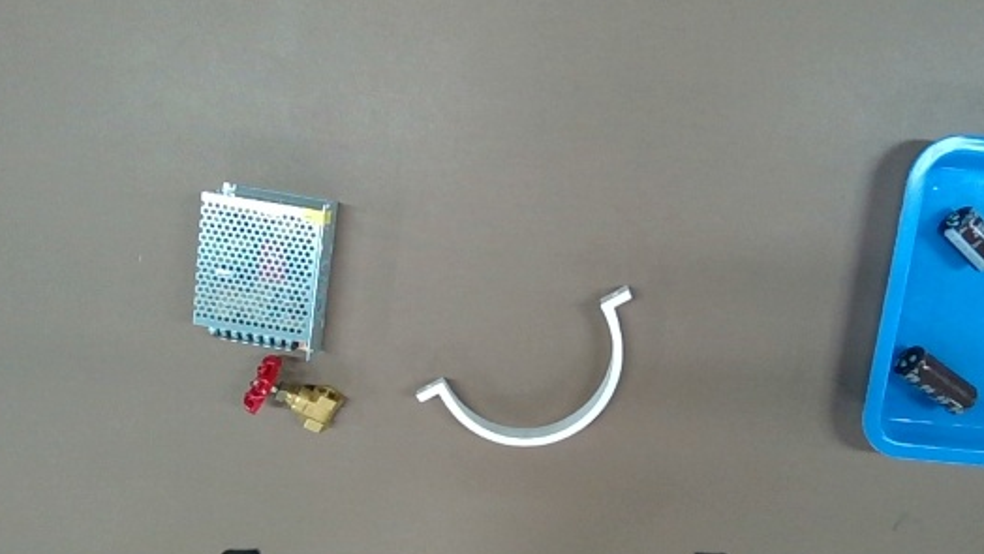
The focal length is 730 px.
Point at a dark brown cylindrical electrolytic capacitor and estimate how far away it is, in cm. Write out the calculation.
Position in the image: (919, 365)
Endpoints: (900, 353), (970, 404)
Size in the image = √((970 − 900)² + (404 − 353)²) = 87 px
Physical size ≈ 6.8 cm
Depth = focal length × physical size ÷ size in the image = 730 × 6.8 ÷ 87 = 57.1 cm
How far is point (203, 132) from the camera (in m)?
0.598
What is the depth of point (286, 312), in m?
0.591
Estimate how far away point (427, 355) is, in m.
0.631
